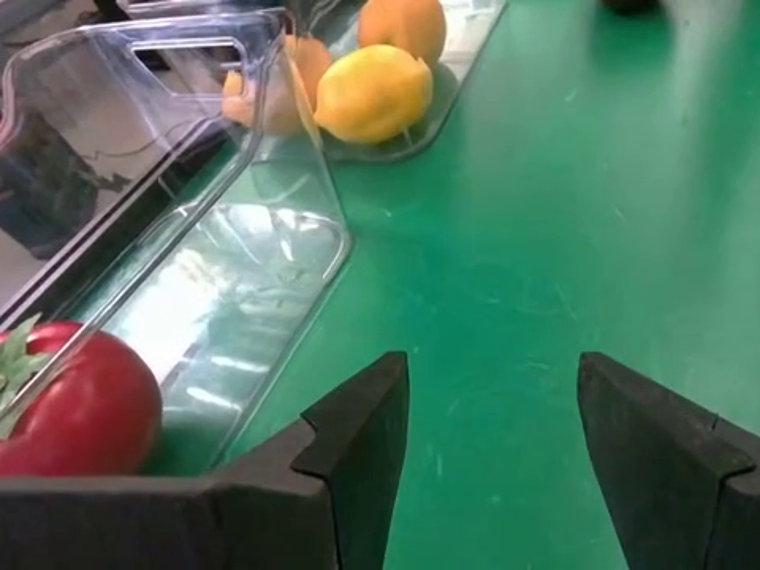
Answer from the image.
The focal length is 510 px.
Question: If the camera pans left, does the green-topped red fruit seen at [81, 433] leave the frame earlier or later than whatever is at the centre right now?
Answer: Later

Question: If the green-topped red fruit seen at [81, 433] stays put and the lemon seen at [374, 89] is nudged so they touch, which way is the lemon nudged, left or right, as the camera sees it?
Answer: Left

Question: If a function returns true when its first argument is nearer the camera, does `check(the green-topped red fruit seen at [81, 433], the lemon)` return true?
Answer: Yes

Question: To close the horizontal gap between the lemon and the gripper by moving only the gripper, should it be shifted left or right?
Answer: Left

